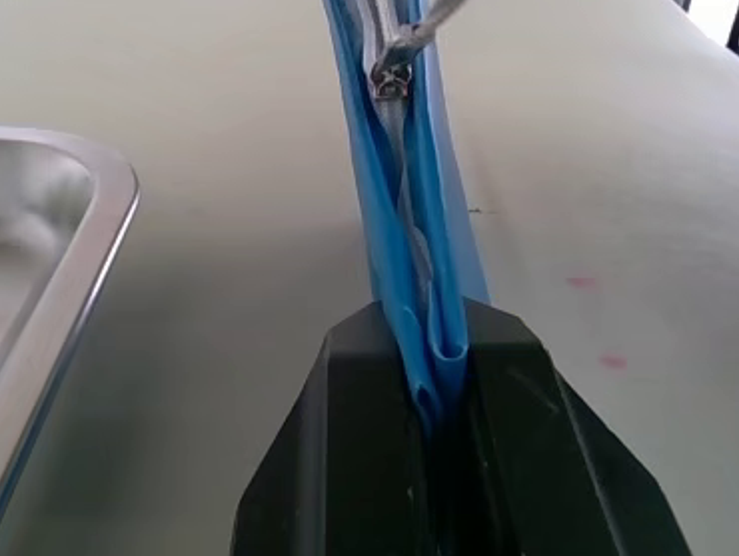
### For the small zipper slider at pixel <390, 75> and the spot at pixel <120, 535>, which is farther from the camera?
the spot at pixel <120, 535>

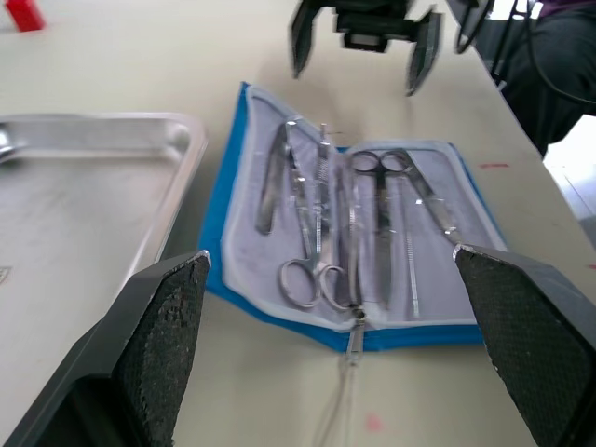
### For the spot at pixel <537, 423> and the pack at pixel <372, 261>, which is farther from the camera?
the pack at pixel <372, 261>

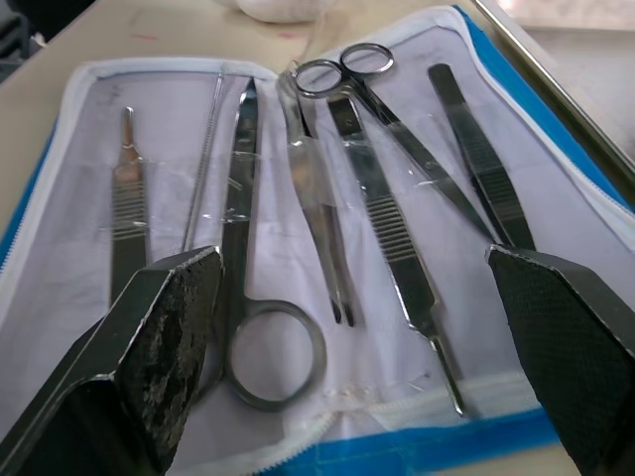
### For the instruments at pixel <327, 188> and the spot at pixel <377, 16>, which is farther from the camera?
the spot at pixel <377, 16>

